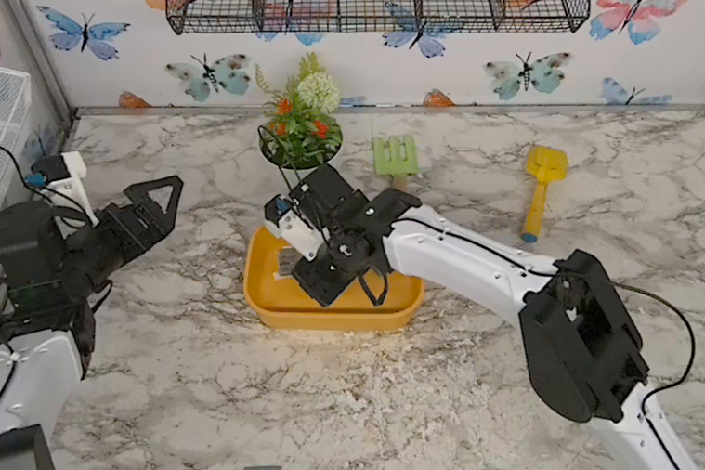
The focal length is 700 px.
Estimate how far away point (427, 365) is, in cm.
93.8
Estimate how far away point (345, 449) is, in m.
0.869
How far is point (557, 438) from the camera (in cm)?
87.8
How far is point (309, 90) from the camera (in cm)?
103.3
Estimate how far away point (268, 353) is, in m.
0.951
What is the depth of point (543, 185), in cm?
110.7
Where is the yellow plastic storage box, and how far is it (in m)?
(280, 302), 0.996 m
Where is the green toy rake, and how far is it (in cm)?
(398, 158), 117.1 cm
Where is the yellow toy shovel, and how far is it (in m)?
(546, 166), 1.125 m
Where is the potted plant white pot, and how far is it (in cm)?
(301, 127), 98.3 cm
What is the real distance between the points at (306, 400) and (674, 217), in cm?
62.9
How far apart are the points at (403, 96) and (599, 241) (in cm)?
42.5
